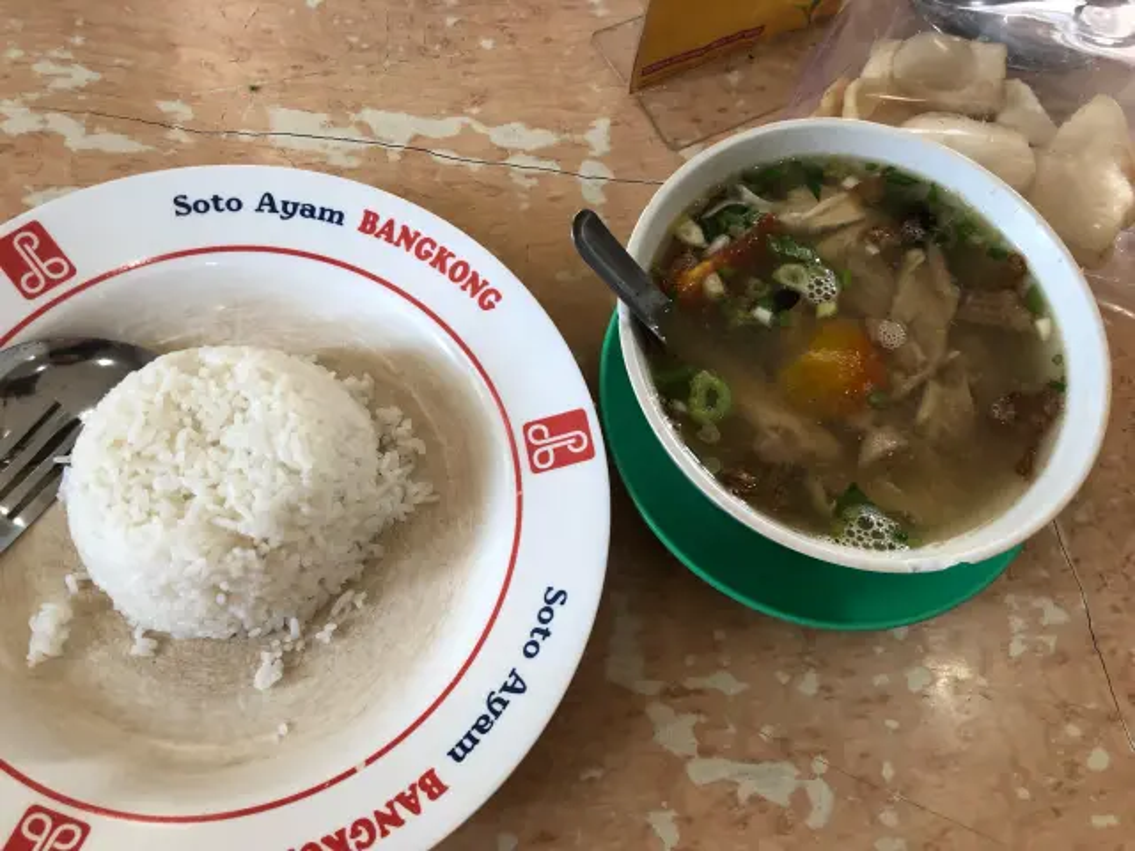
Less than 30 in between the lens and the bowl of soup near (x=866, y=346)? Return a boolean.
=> true
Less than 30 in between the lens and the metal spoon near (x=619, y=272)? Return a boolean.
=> true
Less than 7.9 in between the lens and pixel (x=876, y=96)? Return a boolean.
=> false
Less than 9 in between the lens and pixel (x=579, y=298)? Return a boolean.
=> false
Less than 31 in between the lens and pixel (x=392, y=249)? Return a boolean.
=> true
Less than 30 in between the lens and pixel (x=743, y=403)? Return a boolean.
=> true
